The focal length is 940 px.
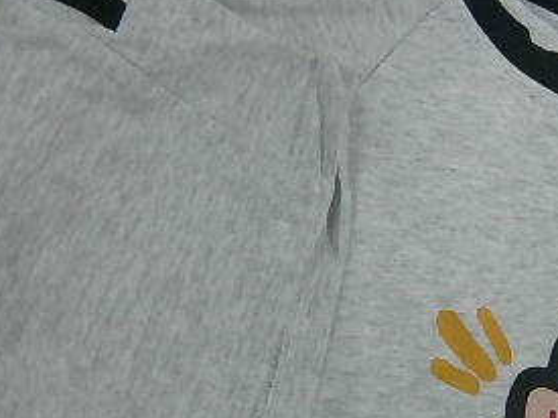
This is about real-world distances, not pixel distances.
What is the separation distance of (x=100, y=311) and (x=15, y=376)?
0.031 m

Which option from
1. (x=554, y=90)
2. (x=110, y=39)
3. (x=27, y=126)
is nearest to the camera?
(x=27, y=126)

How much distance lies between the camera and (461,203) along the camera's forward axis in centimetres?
36.8

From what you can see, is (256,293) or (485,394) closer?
(256,293)

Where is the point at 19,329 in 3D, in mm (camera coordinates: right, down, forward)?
(-74, 35, 290)

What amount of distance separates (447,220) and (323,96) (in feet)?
0.222

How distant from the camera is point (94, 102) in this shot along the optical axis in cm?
32.1

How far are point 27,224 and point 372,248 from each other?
119 mm

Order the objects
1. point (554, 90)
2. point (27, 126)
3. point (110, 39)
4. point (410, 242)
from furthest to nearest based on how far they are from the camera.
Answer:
point (554, 90)
point (410, 242)
point (110, 39)
point (27, 126)

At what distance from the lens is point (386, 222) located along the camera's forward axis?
35.2 cm

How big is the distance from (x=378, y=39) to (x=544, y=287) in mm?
120

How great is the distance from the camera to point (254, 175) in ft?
1.101

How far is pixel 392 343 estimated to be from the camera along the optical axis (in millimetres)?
339

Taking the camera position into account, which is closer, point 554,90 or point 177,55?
point 177,55

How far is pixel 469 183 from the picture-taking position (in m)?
0.372

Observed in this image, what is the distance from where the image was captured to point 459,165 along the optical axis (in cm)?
37.2

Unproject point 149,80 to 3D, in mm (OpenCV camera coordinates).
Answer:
(-43, -44, 330)

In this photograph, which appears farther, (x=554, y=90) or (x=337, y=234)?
(x=554, y=90)

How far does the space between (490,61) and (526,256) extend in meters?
0.085

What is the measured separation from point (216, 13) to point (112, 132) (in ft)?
0.204

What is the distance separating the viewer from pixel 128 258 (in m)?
0.311

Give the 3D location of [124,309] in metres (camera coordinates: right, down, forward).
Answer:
(-0.047, 0.031, 0.306)

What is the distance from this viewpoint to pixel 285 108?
34.8 centimetres
